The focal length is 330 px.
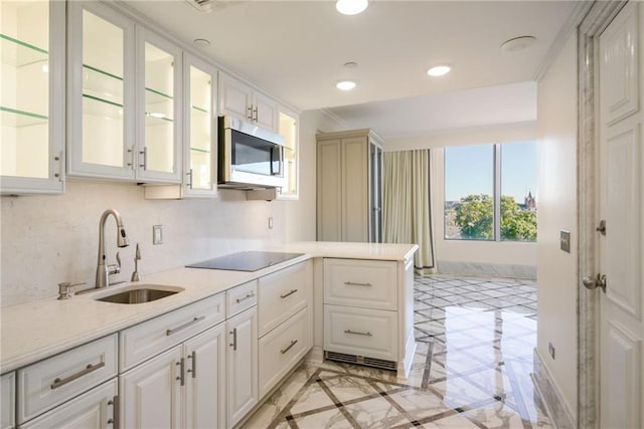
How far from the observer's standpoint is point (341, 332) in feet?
8.51

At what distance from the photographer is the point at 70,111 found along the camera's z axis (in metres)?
1.32

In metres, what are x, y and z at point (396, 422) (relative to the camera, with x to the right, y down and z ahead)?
(0.44, 1.21, 1.91)

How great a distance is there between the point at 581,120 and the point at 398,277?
4.65 ft

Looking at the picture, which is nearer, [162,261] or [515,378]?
[162,261]

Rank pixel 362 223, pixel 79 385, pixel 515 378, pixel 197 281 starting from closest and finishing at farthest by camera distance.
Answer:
pixel 79 385
pixel 197 281
pixel 515 378
pixel 362 223

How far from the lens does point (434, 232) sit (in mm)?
6281

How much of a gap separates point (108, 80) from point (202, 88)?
2.15 ft

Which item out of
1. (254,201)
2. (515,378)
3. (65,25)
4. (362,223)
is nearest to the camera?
(65,25)

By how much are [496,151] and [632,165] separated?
17.0ft

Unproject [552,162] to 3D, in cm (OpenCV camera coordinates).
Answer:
(150, -34, 213)

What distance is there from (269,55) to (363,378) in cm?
235

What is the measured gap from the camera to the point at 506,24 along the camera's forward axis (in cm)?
178

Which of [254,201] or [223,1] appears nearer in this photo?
[223,1]

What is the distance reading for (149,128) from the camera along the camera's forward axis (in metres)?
1.72

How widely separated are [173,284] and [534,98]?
4626 millimetres

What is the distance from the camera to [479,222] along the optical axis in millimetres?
6109

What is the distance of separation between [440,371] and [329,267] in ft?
3.78

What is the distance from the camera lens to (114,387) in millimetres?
1130

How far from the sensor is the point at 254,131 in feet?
7.73

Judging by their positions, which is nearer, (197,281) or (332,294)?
(197,281)

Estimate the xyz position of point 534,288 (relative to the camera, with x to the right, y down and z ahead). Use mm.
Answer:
(3269, 1144, 5035)

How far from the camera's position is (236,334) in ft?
5.73
